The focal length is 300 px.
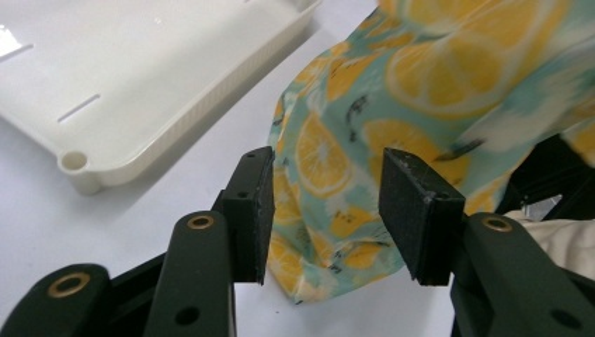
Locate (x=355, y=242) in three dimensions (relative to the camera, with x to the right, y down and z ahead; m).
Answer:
(0.035, 0.044, 0.180)

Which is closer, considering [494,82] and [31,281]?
[494,82]

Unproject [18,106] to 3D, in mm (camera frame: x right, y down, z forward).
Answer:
(-197, -44, 214)

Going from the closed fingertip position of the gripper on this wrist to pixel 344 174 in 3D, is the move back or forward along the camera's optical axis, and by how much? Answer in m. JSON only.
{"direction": "forward", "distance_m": 0.044}

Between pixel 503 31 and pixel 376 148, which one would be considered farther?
pixel 376 148

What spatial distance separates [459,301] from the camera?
0.235 feet

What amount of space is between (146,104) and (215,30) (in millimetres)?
117

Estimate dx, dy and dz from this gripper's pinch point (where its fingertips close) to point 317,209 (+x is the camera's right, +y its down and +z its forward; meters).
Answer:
(0.002, 0.017, 0.062)

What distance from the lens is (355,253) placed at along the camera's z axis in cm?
19.6

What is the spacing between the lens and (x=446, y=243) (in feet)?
0.255

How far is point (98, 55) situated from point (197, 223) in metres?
0.253

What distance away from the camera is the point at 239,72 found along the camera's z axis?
0.268 m

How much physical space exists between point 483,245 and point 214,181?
20.8cm

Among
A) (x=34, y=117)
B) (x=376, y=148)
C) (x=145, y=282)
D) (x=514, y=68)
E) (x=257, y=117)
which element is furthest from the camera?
(x=257, y=117)

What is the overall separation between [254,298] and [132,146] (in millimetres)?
145

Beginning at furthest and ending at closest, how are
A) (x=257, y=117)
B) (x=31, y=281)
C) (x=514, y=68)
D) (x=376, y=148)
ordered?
(x=257, y=117), (x=31, y=281), (x=376, y=148), (x=514, y=68)

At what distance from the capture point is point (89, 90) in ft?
0.777

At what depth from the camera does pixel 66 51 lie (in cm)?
24.5

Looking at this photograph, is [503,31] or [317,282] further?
[317,282]

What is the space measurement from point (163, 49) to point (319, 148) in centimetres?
20.2

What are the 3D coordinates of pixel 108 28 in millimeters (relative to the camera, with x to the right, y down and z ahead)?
(-166, -124, 268)

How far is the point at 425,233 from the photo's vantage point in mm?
77

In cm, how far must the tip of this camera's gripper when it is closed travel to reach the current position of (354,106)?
4.6

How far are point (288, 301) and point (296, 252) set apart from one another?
0.036 metres

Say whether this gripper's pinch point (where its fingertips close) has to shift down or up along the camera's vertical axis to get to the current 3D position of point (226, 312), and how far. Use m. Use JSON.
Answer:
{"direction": "down", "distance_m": 0.017}

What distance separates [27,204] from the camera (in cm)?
19.3

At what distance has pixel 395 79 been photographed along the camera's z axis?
122 millimetres
